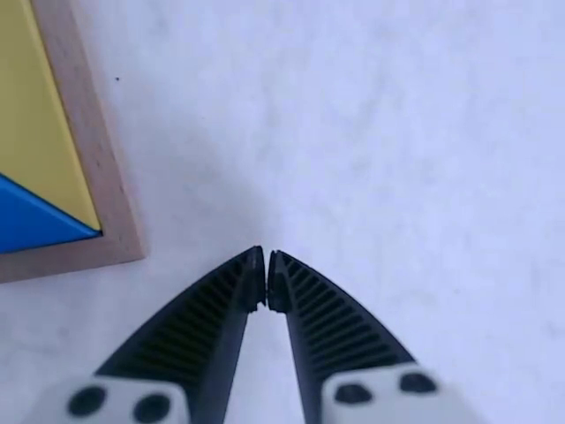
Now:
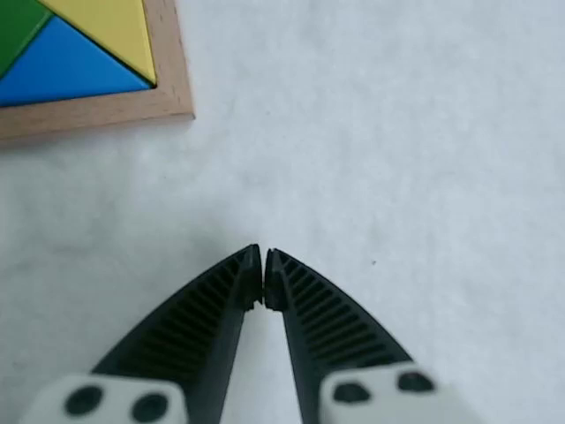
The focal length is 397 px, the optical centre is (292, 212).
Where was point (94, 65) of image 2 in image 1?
[38, 219]
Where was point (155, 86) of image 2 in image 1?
[101, 233]
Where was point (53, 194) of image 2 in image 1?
[24, 322]
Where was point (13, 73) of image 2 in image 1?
out of view
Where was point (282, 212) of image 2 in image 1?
hidden
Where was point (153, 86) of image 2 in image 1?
[98, 233]
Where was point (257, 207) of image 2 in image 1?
hidden
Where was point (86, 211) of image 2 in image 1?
[56, 336]
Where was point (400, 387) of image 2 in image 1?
on the gripper
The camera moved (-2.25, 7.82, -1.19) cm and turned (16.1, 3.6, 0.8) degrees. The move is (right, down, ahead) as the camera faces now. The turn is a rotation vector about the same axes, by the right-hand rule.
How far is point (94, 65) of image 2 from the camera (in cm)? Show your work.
In image 1: (38, 219)
Lens distortion: small
Without the rotation = (38, 219) rotated by (-16.1, -3.6, -0.8) degrees = (-12, 341)
Disparity in y = 341 - 65 = 276 px
Pixels from centre = 341 - 212 = 129 px
Depth = (focal length · move down - pixels from centre · move ahead) / disparity = (397 · 7.82 - 129 · (-1.19)) / 276 = (3104.54 - (-153.51)) / 276 = 3258.05 / 276 = 11.8 cm
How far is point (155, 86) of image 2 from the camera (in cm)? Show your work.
In image 1: (101, 233)
Lens distortion: small
Without the rotation = (101, 233) rotated by (-16.1, -3.6, -0.8) degrees = (58, 356)
Disparity in y = 356 - 86 = 270 px
Pixels from centre = 356 - 212 = 144 px
Depth = (focal length · move down - pixels from centre · move ahead) / disparity = (397 · 7.82 - 144 · (-1.19)) / 270 = (3104.54 - (-171.36)) / 270 = 3275.9 / 270 = 12.1 cm
